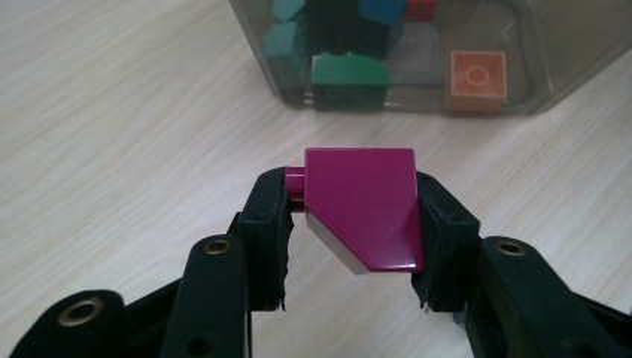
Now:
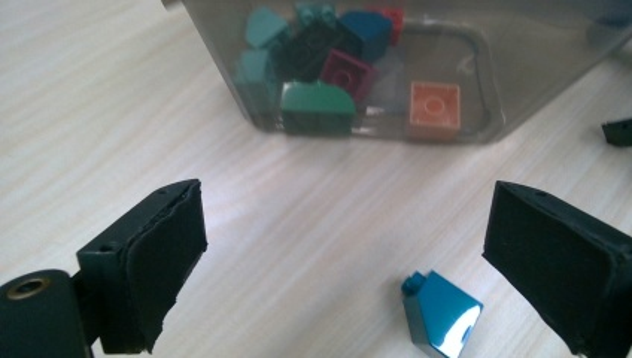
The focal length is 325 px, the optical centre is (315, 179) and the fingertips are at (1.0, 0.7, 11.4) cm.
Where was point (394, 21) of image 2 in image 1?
out of view
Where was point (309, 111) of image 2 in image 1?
[340, 84]
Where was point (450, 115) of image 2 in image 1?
[496, 84]
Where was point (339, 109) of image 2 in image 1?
[371, 81]
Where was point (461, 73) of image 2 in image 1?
[501, 42]
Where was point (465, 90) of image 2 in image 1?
[509, 58]
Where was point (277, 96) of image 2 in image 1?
[307, 70]
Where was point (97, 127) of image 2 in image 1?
[128, 108]
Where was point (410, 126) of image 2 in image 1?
[451, 97]
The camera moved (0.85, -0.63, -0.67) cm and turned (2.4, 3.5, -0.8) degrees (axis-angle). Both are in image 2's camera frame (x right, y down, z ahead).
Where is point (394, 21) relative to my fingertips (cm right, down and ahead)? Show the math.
In image 1: out of view, so can't triangulate
Estimated depth ~ 13.4 cm
Right of the camera = (x - centre x) * depth / focal length = (394 - 315) * 13.4 / 325 = 3.3 cm
Down from the camera = (y - centre y) * depth / focal length = (21 - 179) * 13.4 / 325 = -6.5 cm
From the fingertips = (right, down, depth) - fingertips = (3.3, -6.5, 13.4) - (1.0, 0.7, 11.4) = (2.3, -7.2, 2.0) cm
Is that point where the fingertips would close? no
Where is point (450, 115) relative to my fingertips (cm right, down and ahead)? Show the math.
In image 1: (496, 84)
Lens distortion: small
Corrected for the turn = (496, 84) rotated by (-2.4, -3.5, 0.8) degrees = (470, 104)
Parallax in x = 470 - 450 = 20 px
Pixels from centre = 470 - 315 = 155 px
Depth = (focal length * move right - pixels from centre * move ahead) / parallax = (325 * 0.85 - 155 * (-0.67)) / 20 = (276.25 - (-103.85)) / 20 = 380.1 / 20 = 19.0 cm
Right of the camera = (x - centre x) * depth / focal length = (450 - 315) * 19.0 / 325 = 7.9 cm
Down from the camera = (y - centre y) * depth / focal length = (115 - 179) * 19.0 / 325 = -3.7 cm
From the fingertips = (right, down, depth) - fingertips = (7.9, -3.7, 19.0) - (1.0, 0.7, 11.4) = (6.9, -4.4, 7.6) cm
Is that point where the fingertips would close? no
